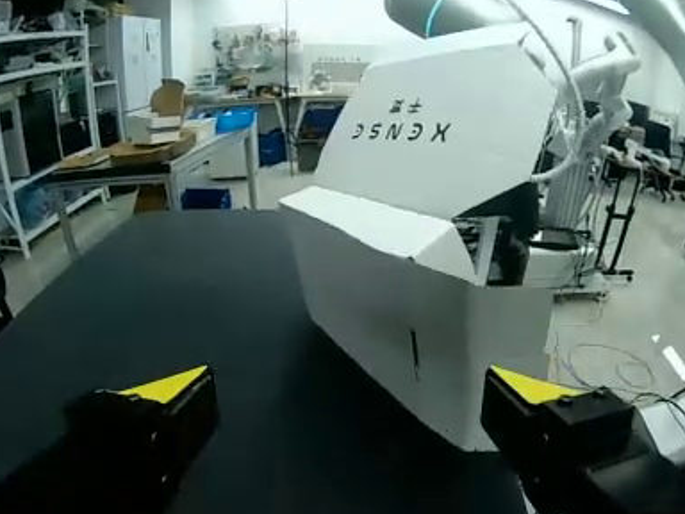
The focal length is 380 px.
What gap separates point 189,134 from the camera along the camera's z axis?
4.887 ft

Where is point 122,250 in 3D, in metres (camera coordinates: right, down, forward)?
(-0.432, -0.009, 0.647)

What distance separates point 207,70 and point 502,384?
201.91 inches

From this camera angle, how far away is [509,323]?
0.17 m

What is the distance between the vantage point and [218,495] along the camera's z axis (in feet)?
0.84

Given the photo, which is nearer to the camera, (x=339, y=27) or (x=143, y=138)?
(x=143, y=138)

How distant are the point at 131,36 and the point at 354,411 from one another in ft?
13.15

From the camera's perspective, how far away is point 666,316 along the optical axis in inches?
59.03

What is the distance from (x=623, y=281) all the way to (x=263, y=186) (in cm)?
299.7

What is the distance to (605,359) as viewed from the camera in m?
1.31

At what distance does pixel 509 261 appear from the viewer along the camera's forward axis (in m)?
1.73

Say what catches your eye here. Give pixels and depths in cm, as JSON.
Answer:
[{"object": "box", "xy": [421, 270], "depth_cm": 19.3}]

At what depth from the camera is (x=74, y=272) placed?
1.875 feet

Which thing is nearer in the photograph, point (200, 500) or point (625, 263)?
point (200, 500)

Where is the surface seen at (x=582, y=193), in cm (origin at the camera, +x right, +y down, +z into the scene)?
(124.8, -32.2, 164.9)

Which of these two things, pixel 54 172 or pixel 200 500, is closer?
pixel 200 500

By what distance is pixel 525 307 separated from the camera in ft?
0.54

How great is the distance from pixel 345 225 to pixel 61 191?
1.77 m
